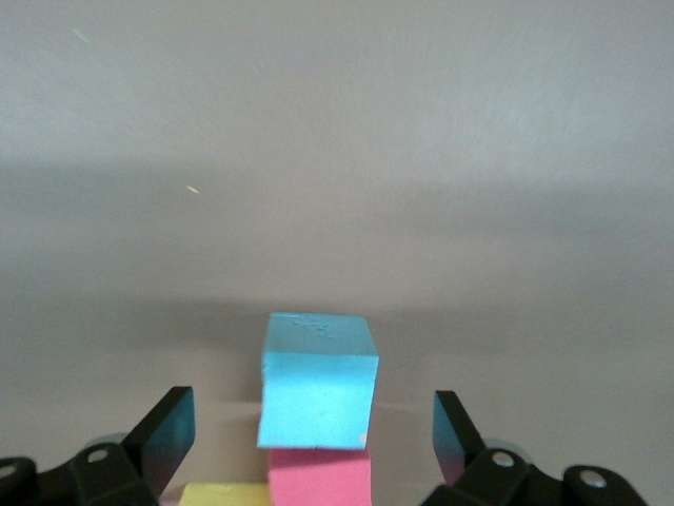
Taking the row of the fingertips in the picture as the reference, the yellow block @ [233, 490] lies below it.
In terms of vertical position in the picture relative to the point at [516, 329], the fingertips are further down.
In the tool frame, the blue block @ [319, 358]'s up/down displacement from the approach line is 6 mm up.
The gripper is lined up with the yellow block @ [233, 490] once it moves 66 mm left and 115 mm down.
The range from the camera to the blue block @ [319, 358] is 209 mm.
